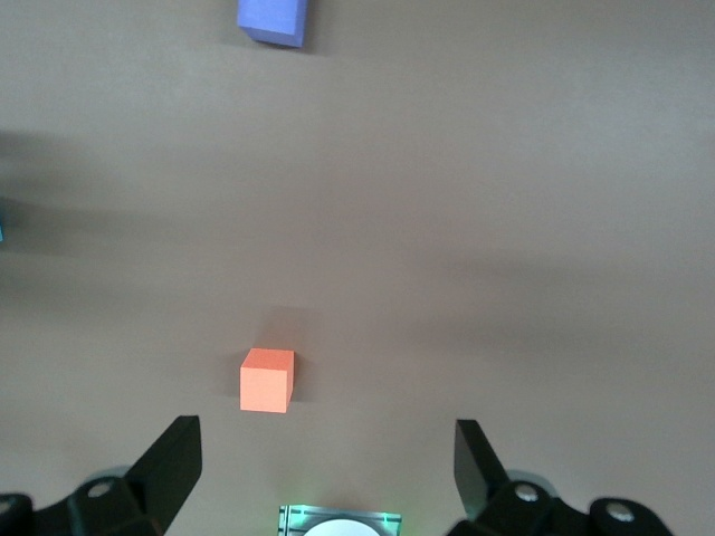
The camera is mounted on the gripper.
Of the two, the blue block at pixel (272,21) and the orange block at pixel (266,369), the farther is the orange block.
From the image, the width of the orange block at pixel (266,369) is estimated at 6.6 centimetres.
